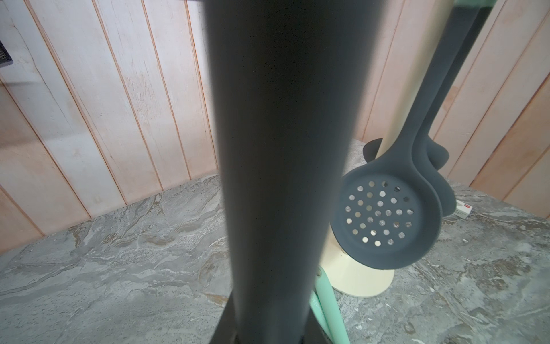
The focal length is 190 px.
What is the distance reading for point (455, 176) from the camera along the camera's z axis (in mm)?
527

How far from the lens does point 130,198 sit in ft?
1.387

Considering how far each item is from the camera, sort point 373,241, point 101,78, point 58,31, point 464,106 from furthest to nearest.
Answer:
1. point 464,106
2. point 101,78
3. point 58,31
4. point 373,241

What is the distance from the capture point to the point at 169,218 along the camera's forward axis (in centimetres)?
37.6

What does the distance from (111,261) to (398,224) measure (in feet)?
1.341

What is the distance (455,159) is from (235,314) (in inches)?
27.06

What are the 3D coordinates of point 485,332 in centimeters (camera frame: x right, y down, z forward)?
(26.7, 18.0, 23.7)

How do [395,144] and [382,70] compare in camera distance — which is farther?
[382,70]

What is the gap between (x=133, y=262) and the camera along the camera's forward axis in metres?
0.305

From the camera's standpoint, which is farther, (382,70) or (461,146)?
(382,70)

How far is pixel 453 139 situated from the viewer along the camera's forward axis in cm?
50.9

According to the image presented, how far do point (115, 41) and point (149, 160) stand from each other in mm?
203

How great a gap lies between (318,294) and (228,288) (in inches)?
4.95

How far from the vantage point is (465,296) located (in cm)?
26.9

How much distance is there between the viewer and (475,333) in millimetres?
236

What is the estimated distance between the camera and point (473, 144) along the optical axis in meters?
0.482

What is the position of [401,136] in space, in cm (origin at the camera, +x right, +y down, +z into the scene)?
(12.2, -3.4, 17.8)
